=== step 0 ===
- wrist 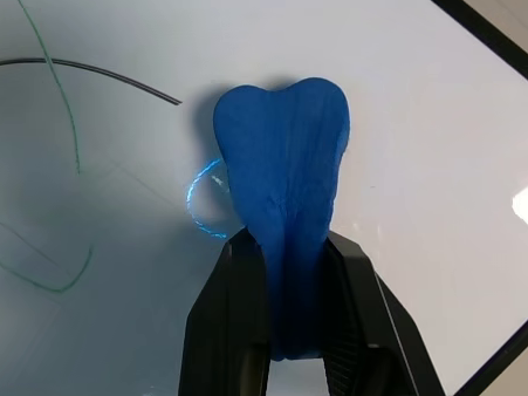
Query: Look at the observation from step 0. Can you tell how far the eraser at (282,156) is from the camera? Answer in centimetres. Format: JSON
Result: {"answer_cm": 12.4}
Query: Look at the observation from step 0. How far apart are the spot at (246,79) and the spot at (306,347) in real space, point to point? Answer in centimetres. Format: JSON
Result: {"answer_cm": 9.2}
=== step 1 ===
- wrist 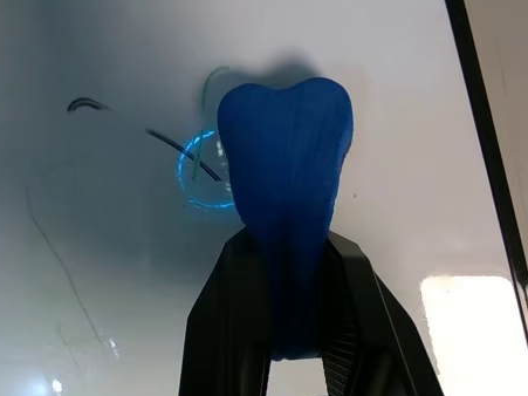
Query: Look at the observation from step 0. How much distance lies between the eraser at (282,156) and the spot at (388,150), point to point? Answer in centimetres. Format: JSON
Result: {"answer_cm": 5.8}
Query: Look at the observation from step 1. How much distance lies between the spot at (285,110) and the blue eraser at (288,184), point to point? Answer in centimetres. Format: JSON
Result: {"answer_cm": 2.0}
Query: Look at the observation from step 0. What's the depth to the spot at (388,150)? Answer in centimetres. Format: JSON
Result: {"answer_cm": 16.5}
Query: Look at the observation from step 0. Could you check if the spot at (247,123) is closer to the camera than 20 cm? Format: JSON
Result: {"answer": true}
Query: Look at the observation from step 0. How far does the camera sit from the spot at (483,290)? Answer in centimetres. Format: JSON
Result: {"answer_cm": 16.9}
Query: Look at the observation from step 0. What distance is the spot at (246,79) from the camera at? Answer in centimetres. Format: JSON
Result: {"answer_cm": 16.1}
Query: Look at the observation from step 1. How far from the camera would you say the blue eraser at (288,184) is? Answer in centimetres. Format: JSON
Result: {"answer_cm": 12.2}
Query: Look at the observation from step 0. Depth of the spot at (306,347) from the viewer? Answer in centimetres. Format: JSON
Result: {"answer_cm": 12.2}
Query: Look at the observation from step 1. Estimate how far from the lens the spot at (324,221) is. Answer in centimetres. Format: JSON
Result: {"answer_cm": 12.0}
